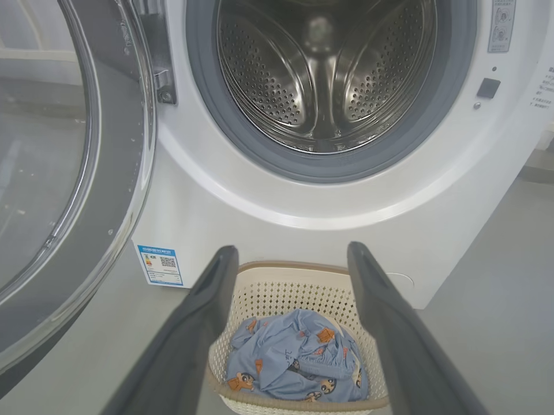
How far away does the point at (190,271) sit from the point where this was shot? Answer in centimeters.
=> I'd say 53.3 centimeters.
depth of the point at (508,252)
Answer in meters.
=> Approximately 0.752 meters.
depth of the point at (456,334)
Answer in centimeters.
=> Looks like 54.9 centimeters.
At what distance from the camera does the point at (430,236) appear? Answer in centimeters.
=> 44.1 centimeters.
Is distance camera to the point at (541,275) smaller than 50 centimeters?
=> No.
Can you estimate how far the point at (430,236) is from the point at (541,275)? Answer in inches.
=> About 21.0 inches, straight-line.
